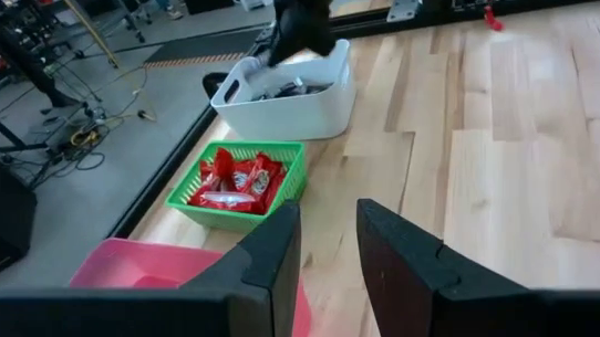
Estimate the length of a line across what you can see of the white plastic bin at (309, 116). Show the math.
True span ≈ 21.1 cm
Edges: (212, 104), (354, 86)
Span in pixels = √((354 - 212)² + (104 - 86)²) = 143 px
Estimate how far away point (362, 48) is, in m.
0.662
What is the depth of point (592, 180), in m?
0.330
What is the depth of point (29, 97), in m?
3.957
